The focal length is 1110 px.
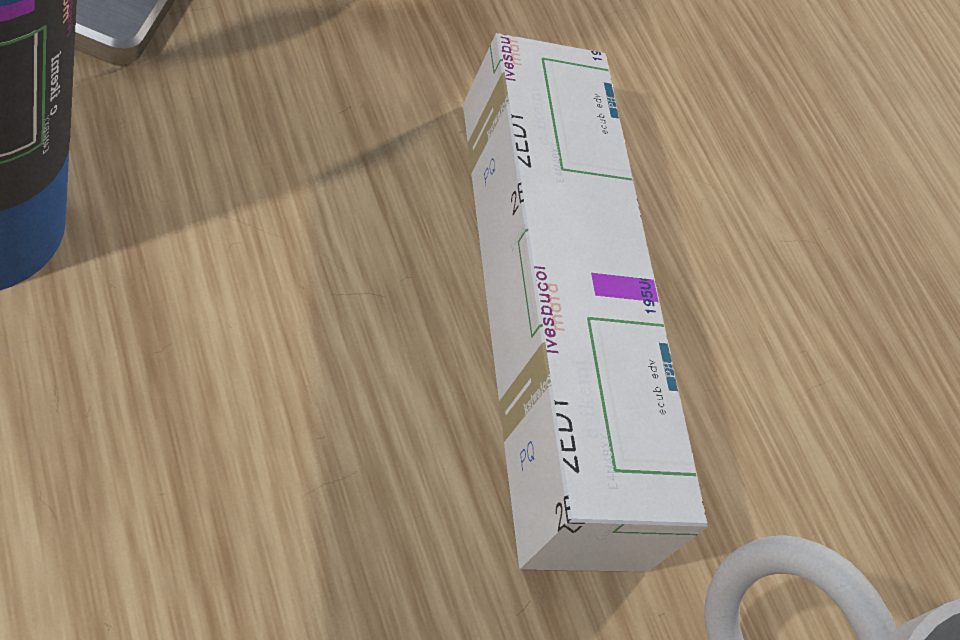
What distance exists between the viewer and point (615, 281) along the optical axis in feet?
1.19

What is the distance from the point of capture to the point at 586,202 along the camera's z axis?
37.7 centimetres

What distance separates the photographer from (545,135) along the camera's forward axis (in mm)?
388

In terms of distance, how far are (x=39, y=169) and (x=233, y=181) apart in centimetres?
9.0

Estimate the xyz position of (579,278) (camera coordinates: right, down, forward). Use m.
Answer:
(0.032, -0.013, 0.358)

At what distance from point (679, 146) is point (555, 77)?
0.288 feet

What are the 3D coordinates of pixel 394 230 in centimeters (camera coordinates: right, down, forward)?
(-3.1, -3.2, 39.6)

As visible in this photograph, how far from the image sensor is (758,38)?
0.53 m

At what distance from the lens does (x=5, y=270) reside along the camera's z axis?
0.33 meters

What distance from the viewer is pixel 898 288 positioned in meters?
0.47

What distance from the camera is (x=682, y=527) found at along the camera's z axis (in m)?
0.32

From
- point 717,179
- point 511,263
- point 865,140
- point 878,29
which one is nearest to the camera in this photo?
point 511,263

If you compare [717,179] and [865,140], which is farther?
[865,140]

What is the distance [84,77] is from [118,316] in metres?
0.10

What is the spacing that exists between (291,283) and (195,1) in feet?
0.43

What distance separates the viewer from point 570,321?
348 mm

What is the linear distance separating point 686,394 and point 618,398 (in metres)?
0.07

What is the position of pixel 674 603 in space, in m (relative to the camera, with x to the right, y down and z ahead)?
(0.062, 0.091, 0.354)

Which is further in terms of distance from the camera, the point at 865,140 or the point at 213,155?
the point at 865,140

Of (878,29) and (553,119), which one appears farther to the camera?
(878,29)

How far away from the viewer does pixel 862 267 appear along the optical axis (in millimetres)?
469

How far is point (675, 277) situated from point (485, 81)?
105 millimetres

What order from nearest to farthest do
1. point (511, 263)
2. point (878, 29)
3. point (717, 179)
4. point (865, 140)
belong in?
1. point (511, 263)
2. point (717, 179)
3. point (865, 140)
4. point (878, 29)
